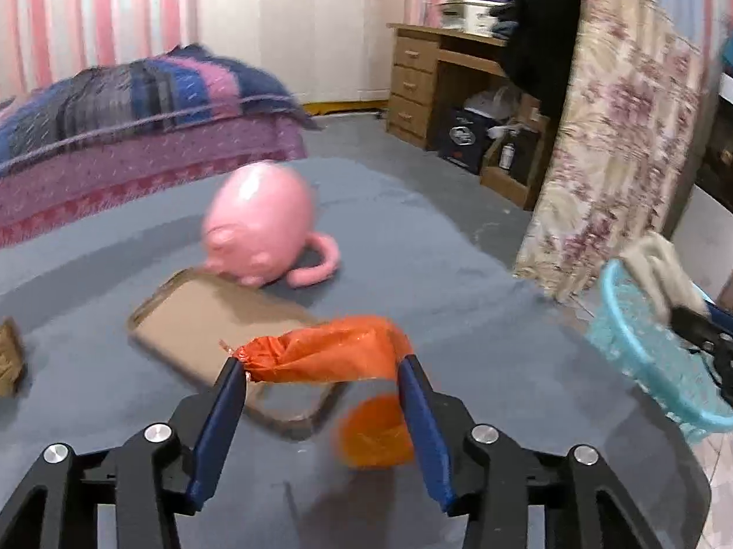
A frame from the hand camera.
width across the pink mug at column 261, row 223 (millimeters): 82
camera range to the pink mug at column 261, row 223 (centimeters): 23.3
